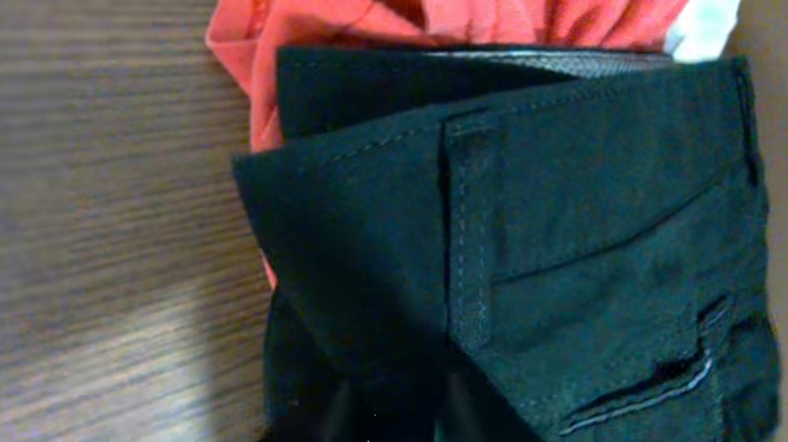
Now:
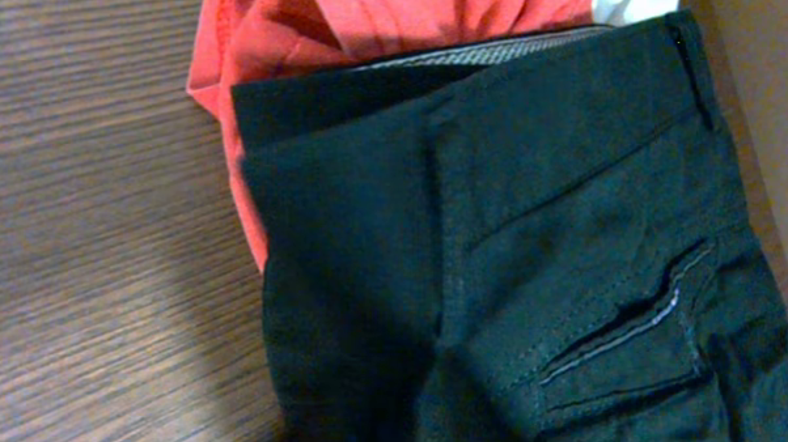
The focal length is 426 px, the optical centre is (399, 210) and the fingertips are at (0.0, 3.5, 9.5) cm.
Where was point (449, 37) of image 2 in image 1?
[537, 36]
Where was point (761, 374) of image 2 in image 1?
out of view
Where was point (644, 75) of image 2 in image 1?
[713, 117]
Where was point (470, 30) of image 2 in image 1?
[560, 34]
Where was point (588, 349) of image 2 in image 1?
[618, 406]
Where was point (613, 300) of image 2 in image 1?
[652, 356]
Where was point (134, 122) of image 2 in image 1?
[133, 68]
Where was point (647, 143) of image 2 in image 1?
[706, 189]
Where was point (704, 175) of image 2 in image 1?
[742, 232]
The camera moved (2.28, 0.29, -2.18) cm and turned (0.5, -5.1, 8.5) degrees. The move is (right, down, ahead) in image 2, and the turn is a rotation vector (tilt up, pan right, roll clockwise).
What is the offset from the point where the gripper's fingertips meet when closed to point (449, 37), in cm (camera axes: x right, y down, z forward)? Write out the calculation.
Match in image 1: (537, 36)
Lens distortion: small
Corrected for the turn = (537, 36) rotated by (-0.5, 5.1, -8.5) degrees = (551, 13)
Parallax in x = 551 - 449 = 102 px
Pixels from centre = 551 - 399 = 152 px
Depth = (focal length * move right - pixels from centre * move ahead) / parallax = (426 * 2.28 - 152 * (-2.18)) / 102 = (971.28 - (-331.36)) / 102 = 1302.64 / 102 = 12.8 cm
Right of the camera = (x - centre x) * depth / focal length = (449 - 399) * 12.8 / 426 = 1.5 cm
Down from the camera = (y - centre y) * depth / focal length = (37 - 210) * 12.8 / 426 = -5.2 cm
From the fingertips = (right, down, depth) - fingertips = (1.5, -5.2, 12.8) - (0.0, 3.5, 9.5) = (1.5, -8.7, 3.3) cm
If I closed now, would that point be between the fingertips? no
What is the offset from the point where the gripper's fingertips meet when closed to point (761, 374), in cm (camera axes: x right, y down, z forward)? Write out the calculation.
Match in image 1: out of view, so can't triangulate
Depth by eye ≈ 20.0 cm
Right of the camera ≈ 17.2 cm
Down from the camera ≈ 7.8 cm
From the fingertips = (right, down, depth) - fingertips = (17.2, 7.8, 20.0) - (0.0, 3.5, 9.5) = (17.2, 4.3, 10.5) cm
If I closed now, would that point be between the fingertips? no
